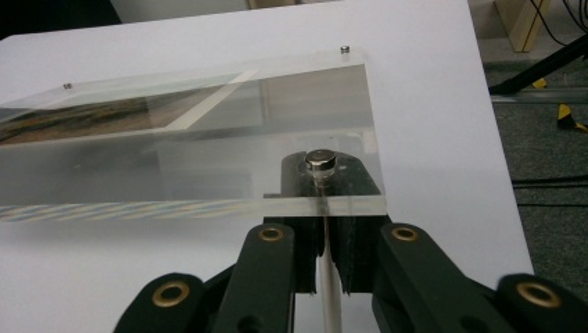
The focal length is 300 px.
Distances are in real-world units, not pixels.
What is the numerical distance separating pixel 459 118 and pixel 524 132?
106.1 centimetres

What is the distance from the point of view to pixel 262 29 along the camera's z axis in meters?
0.361

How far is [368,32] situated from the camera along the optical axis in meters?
0.304

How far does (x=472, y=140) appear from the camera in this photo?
0.603 ft

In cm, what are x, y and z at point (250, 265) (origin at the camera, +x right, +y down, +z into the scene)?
(-0.9, 2.1, 6.2)

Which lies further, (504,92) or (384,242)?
(504,92)

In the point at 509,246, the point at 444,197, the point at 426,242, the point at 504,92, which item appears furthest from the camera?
the point at 504,92

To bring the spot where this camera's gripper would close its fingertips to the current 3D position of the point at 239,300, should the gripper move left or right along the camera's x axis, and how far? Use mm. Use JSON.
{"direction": "left", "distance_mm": 18}

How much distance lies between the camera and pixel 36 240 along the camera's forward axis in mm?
192

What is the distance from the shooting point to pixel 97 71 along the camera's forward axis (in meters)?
0.372

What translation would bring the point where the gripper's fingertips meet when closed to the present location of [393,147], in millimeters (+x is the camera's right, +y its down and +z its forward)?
(54, -18, 78)

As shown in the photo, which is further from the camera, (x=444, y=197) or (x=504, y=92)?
(x=504, y=92)

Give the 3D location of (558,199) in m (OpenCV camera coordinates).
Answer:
(0.735, 0.092, 0.831)

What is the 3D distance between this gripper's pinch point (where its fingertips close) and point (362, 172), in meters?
0.026

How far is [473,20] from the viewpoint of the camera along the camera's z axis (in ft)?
5.002

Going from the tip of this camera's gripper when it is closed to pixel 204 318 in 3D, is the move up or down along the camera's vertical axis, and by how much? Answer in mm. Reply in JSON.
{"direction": "down", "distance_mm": 22}

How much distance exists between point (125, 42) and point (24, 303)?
15.05 inches

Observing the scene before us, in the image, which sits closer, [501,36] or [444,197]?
[444,197]

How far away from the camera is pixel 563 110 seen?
1029mm

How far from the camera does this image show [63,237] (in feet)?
0.624

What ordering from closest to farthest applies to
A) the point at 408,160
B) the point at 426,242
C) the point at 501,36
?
the point at 426,242 < the point at 408,160 < the point at 501,36

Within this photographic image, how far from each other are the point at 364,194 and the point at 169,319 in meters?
0.054

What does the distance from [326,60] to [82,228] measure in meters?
0.232

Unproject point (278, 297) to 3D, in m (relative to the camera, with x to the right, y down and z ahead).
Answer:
(-0.003, 0.023, 0.054)

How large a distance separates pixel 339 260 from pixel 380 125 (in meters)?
0.142

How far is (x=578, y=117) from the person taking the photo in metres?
1.004
